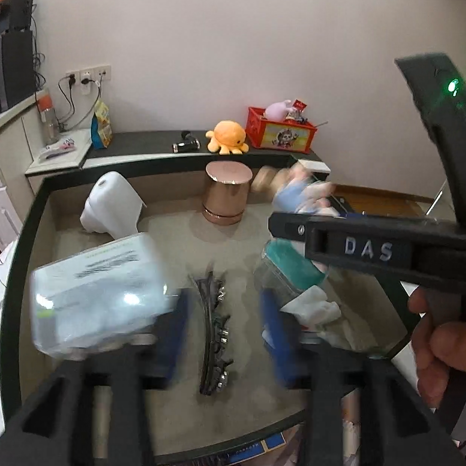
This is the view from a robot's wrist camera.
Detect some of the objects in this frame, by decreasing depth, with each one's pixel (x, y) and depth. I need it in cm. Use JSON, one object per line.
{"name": "red toy box", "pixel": [291, 136], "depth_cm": 106.8}
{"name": "pink plush toy", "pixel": [278, 111], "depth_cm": 101.0}
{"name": "orange octopus plush", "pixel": [227, 137], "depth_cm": 94.1}
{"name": "yellow blue snack bag", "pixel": [101, 132], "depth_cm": 89.0}
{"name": "clear water bottle", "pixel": [51, 131], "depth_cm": 83.1}
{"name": "rose gold canister", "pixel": [224, 201], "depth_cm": 21.9}
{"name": "black hair clip", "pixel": [211, 290], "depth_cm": 17.5}
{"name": "white crumpled tissue", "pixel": [311, 308], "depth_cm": 12.8}

